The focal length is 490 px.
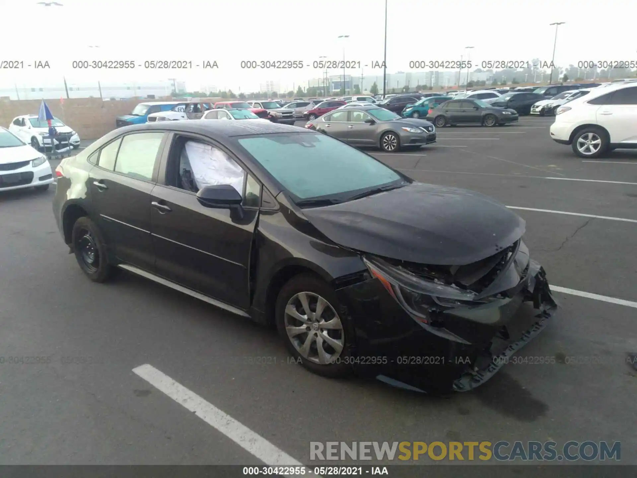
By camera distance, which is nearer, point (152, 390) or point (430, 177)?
point (152, 390)

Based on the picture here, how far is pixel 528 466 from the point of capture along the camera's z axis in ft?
8.49

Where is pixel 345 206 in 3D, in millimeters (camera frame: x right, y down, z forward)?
(195, -235, 3490)

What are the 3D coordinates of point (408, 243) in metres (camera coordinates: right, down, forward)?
(0.55, 0.03, 2.97)

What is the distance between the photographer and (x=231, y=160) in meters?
3.85

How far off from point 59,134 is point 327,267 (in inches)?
758

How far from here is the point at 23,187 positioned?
9961 millimetres

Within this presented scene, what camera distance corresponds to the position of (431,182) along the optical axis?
10.4 m

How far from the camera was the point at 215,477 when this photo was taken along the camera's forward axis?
2.56 meters

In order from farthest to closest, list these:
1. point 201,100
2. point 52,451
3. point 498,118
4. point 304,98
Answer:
point 304,98
point 201,100
point 498,118
point 52,451

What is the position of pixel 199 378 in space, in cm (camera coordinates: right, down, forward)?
(-85, 99, 344)

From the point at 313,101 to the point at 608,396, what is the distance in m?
38.1

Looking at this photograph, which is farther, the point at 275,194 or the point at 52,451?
the point at 275,194

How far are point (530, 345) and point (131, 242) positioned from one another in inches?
140

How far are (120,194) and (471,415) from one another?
11.7ft

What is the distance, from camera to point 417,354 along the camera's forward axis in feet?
9.37

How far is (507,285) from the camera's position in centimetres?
315

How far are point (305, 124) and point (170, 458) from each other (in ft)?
85.1

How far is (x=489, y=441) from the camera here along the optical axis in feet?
9.04

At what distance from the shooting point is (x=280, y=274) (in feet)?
11.2

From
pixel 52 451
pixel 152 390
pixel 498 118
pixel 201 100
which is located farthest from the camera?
pixel 201 100

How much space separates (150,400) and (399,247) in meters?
1.92

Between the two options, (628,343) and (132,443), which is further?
(628,343)
